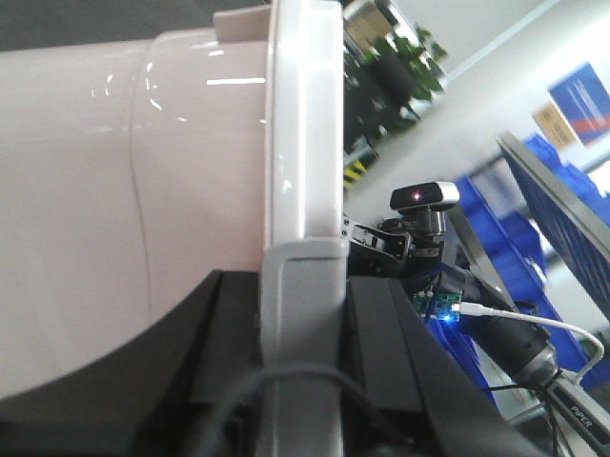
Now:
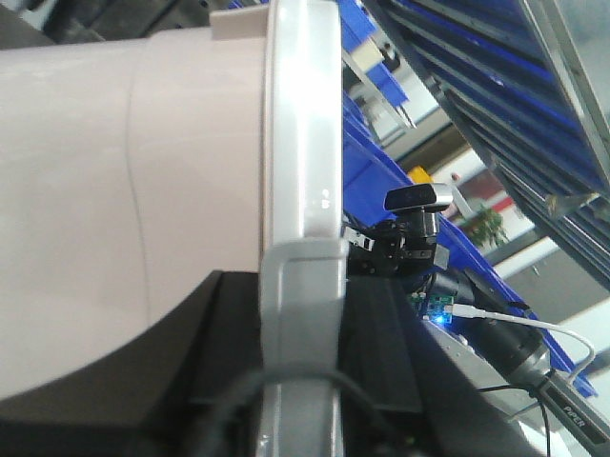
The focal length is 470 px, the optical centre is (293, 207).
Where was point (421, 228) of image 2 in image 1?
[427, 226]
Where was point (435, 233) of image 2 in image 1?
[441, 232]
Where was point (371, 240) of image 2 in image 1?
[378, 239]
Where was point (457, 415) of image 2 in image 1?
on the gripper
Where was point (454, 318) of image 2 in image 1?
[461, 316]
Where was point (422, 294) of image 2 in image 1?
[429, 293]
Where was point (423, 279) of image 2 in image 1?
[430, 278]
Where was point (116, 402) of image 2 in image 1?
on the gripper
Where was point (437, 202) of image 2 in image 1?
[444, 200]
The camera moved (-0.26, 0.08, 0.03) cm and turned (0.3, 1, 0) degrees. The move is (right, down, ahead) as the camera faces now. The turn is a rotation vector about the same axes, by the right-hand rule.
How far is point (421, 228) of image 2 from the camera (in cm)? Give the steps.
Same point in image 1: (427, 226)
Lens distortion: small
With the camera's turn undone = (427, 226) rotated by (-0.3, -1, 0) degrees = (418, 228)
Shift in x = 418 − 421 = -3 px, too small to triangulate
Estimated depth ≈ 47.3 cm
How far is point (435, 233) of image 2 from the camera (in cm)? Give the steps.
Same point in image 1: (441, 232)
Lens distortion: small
With the camera's turn undone = (441, 232) rotated by (-0.3, -1, 0) degrees = (432, 234)
Shift in x = 432 − 435 = -3 px, too small to triangulate
Estimated depth ≈ 47.2 cm
